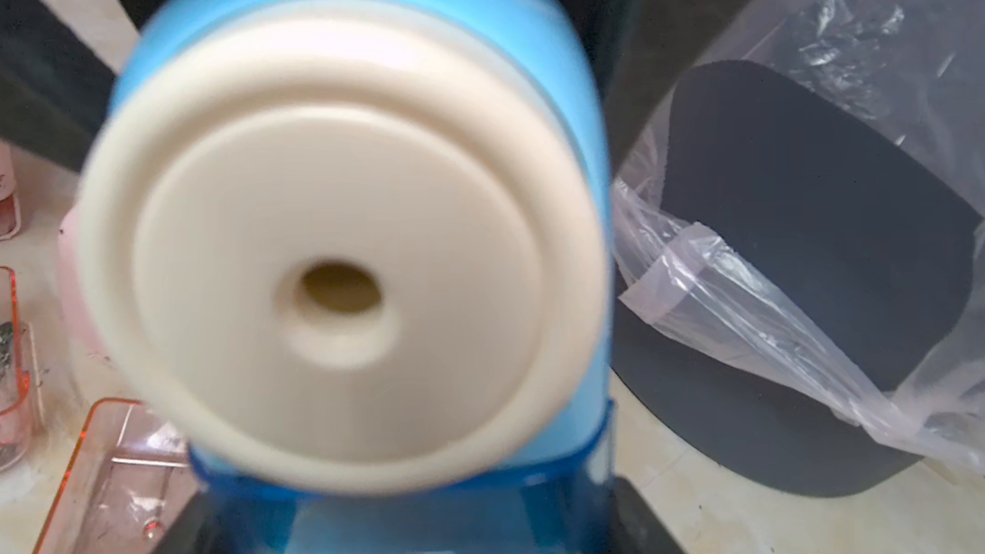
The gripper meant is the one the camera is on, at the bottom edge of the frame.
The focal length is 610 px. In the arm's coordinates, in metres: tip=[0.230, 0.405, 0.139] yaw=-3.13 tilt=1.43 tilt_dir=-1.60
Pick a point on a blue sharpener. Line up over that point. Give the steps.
Blue sharpener: pixel (348, 264)
Going straight down, the gripper lands at: (410, 533)
Error right in the picture ≈ -0.020 m
Error up in the picture ≈ -0.006 m, ignoring height (the point only appears above the landing spot because of the viewpoint)
Picture right, in the arm's axes = (cos(yaw), sin(yaw)) = (cos(-3.13), sin(-3.13)) = (-1.000, -0.012)
Picture up, in the arm's axes = (-sin(yaw), cos(yaw)) = (0.012, -1.000)
Move = error right × picture right + error up × picture up = -0.020 × (-1.000, -0.012) + (-0.006) × (0.012, -1.000) = (0.020, 0.006) m
Goal = tip + move = (0.230, 0.405) + (0.020, 0.006) = (0.250, 0.411) m
Length of the move = √(0.020² + 0.006²) = 0.021 m
Already lined up (within 0.02 m)? 0.021 ≥ 0.02, so no
